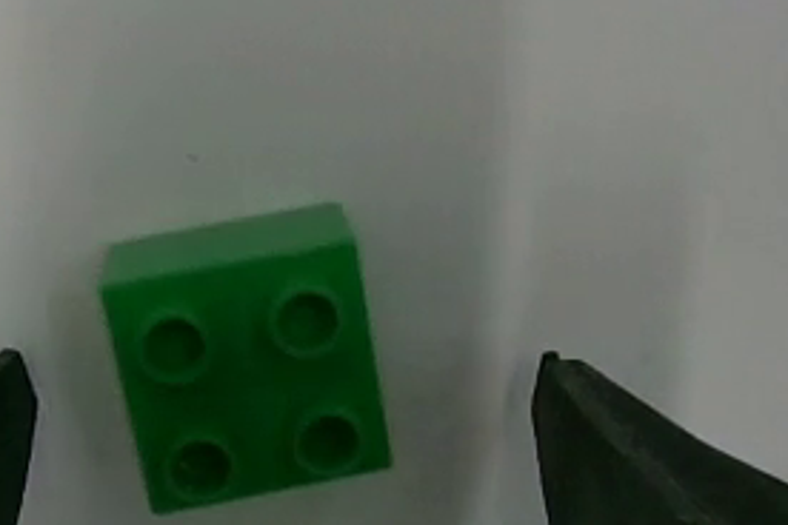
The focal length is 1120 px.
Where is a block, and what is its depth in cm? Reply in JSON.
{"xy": [241, 318], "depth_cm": 13.5}
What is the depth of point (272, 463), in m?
0.14
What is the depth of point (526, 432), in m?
0.16
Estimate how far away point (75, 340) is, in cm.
15.2
